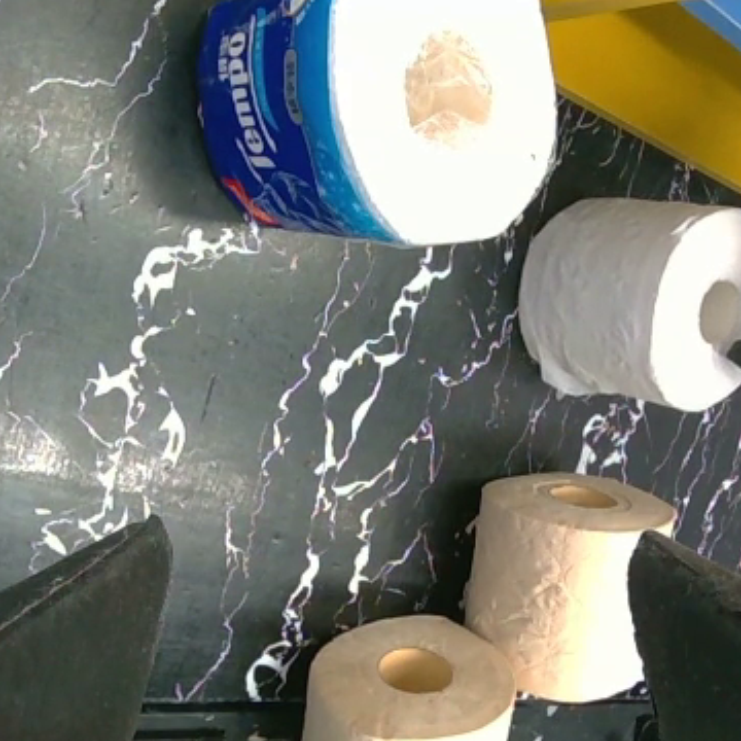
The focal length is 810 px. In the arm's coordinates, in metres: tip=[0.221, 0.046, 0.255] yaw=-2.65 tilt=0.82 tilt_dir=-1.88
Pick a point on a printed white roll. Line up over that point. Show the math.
Printed white roll: pixel (639, 295)
Spot straight below the gripper: (44, 332)
Error right in the image ~ 0.261 m
Error up in the image ~ 0.003 m
Image right, in the arm's axes = (cos(yaw), sin(yaw)) = (cos(-2.65), sin(-2.65)) = (-0.882, -0.472)
Image up, in the arm's axes = (-sin(yaw), cos(yaw)) = (0.472, -0.882)
Move = error right * image right + error up * image up = 0.261 * (-0.882, -0.472) + 0.003 * (0.472, -0.882) = (-0.229, -0.126) m
New position = tip + move = (0.221, 0.046) + (-0.229, -0.126) = (-0.008, -0.080) m
Distance to move = sqrt((-0.229)**2 + (-0.126)**2) = 0.261 m
Lined up before moving (within 0.02 m)? 0.261 >= 0.02, so no
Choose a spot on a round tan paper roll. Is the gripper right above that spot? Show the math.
Round tan paper roll: pixel (410, 696)
Spot straight below the gripper: (44, 332)
Error right in the image ~ 0.135 m
Error up in the image ~ -0.193 m
Image right, in the arm's axes = (cos(yaw), sin(yaw)) = (cos(-2.65), sin(-2.65)) = (-0.882, -0.472)
Image up, in the arm's axes = (-sin(yaw), cos(yaw)) = (0.472, -0.882)
Move = error right * image right + error up * image up = 0.135 * (-0.882, -0.472) + (-0.193) * (0.472, -0.882) = (-0.210, 0.107) m
New position = tip + move = (0.221, 0.046) + (-0.210, 0.107) = (0.011, 0.153) m
Distance to move = sqrt((-0.210)**2 + 0.107**2) = 0.236 m
Lined up (within 0.02 m)? 0.236 >= 0.02, so no
